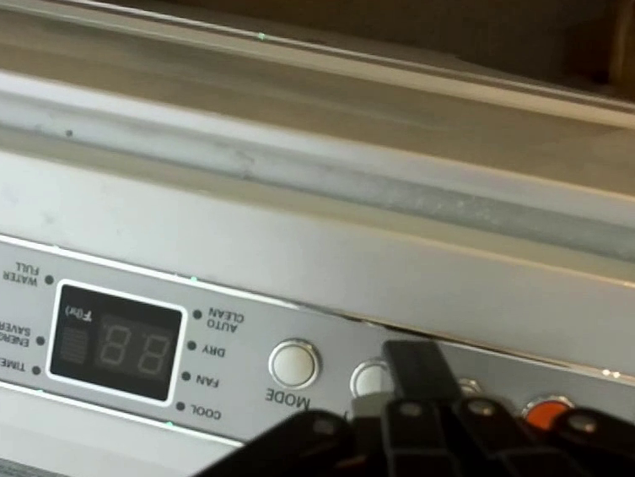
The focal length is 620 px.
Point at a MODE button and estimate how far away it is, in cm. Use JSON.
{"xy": [293, 363], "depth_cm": 18.9}
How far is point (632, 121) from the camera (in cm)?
29.0
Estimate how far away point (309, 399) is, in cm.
19.1
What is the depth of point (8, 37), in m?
0.24
